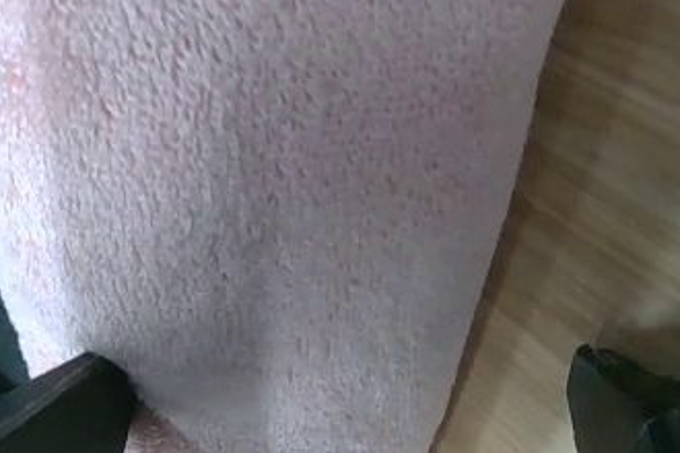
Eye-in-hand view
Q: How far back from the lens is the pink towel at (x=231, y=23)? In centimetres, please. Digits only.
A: 10.2
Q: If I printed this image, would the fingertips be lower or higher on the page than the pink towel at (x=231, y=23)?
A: Lower
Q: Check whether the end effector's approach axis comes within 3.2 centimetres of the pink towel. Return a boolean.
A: False
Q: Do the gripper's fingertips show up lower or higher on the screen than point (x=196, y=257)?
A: Lower
